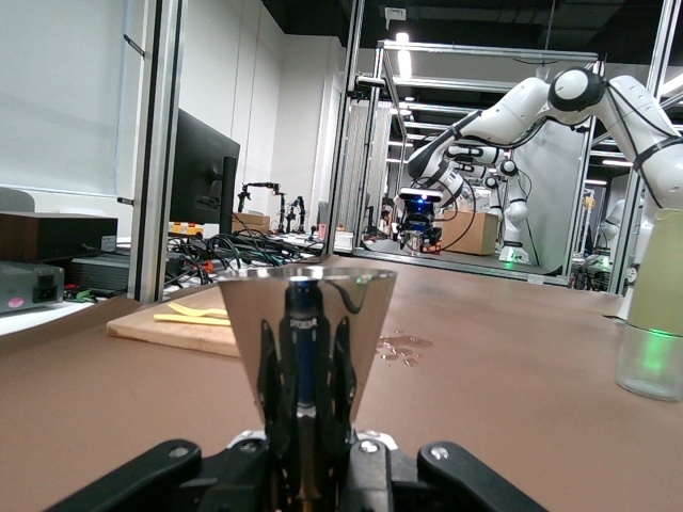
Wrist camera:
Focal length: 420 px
Q1. Report the depth difference of the spot at pixel (x=330, y=213) with respect to the spot at pixel (x=245, y=245). Give it in meters. Just the number.
A1. 0.31

Q2. Need depth of the spot at pixel (x=606, y=301) from the camera. Give it in meters. Just the number.
A2. 1.35

Q3. please estimate depth for the spot at pixel (x=477, y=309)
Give it in meters. Just the number.
A3. 0.96

